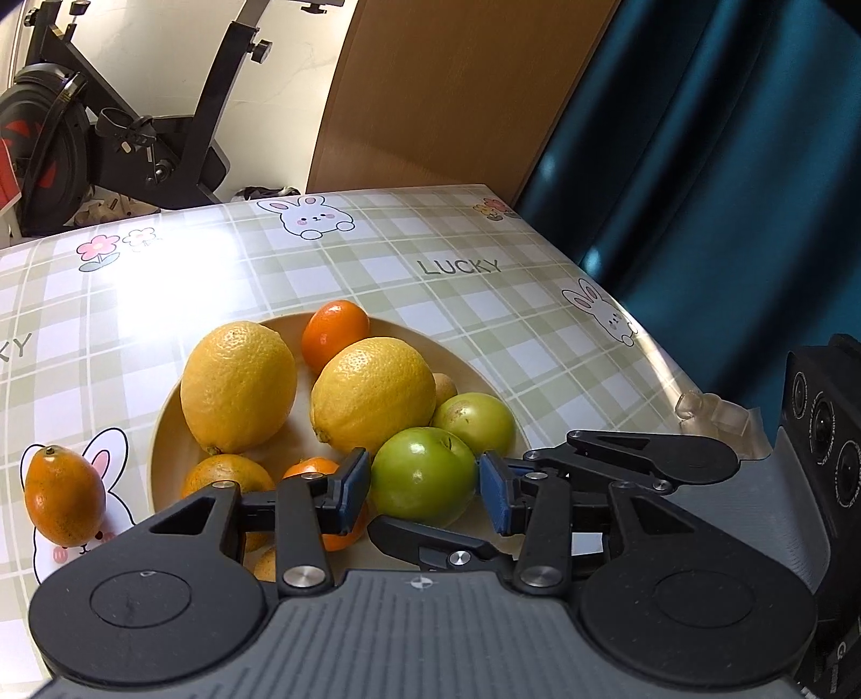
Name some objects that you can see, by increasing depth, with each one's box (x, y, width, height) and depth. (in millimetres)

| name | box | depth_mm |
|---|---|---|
| orange fruit | [181, 454, 93, 98] | 142 |
| yellow lemon | [180, 321, 117, 133] | 154 |
| round beige plate | [149, 313, 379, 263] | 156 |
| yellow lemon | [310, 337, 126, 117] | 172 |
| orange fruit | [301, 300, 69, 75] | 209 |
| brown wooden panel | [308, 0, 310, 204] | 438 |

